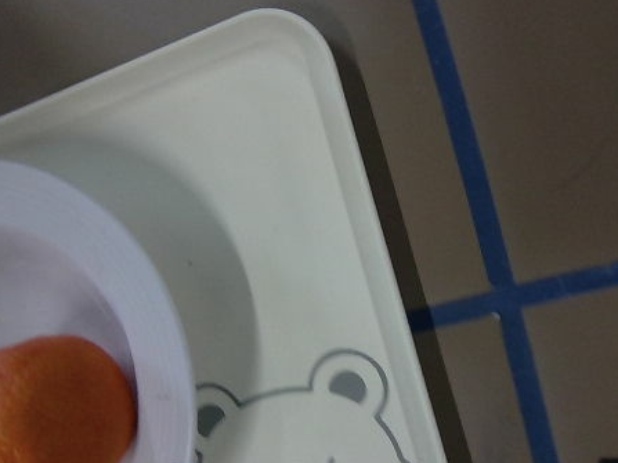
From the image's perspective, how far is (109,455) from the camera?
275mm

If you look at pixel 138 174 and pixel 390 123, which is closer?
pixel 390 123

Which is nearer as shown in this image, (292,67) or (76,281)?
(292,67)

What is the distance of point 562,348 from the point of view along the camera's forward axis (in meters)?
0.26

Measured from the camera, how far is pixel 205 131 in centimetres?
30.3

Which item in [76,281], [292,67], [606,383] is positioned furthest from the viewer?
[76,281]

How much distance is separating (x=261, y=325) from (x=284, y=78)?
0.11 meters

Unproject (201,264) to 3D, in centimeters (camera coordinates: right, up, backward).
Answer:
(-5.0, -1.6, -30.5)

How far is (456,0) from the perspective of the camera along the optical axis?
10.49 inches

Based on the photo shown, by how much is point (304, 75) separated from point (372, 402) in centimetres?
14.7

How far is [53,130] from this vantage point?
0.33 metres

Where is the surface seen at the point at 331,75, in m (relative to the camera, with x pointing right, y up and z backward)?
(0.010, 0.067, -0.277)

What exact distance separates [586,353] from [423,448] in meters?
0.08

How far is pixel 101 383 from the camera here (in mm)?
276

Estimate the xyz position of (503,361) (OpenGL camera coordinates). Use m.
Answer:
(0.082, -0.055, -0.264)

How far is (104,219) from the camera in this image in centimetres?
28.2

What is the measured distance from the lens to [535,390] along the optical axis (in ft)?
0.85

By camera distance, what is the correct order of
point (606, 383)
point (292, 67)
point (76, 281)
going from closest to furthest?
1. point (606, 383)
2. point (292, 67)
3. point (76, 281)

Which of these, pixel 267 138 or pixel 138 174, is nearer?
pixel 267 138

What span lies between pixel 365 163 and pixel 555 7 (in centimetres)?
9.9

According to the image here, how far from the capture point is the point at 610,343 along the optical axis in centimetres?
25.1

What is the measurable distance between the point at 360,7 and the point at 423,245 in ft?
0.35

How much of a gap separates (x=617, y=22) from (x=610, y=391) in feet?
0.48
